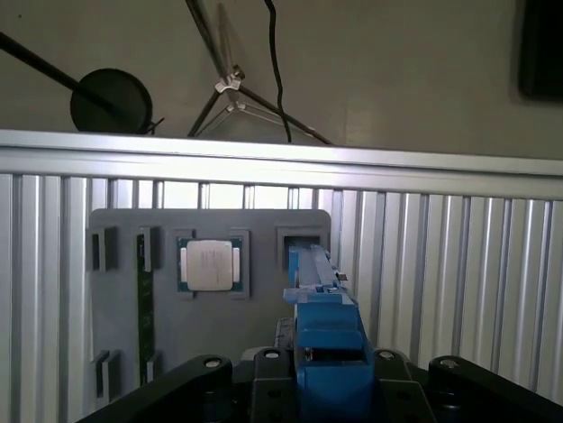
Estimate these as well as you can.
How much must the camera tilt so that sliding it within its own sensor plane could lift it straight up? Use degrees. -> Around 86°.
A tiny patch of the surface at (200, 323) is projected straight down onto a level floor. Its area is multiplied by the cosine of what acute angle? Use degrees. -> Around 3°.
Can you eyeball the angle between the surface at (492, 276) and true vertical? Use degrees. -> Around 90°.
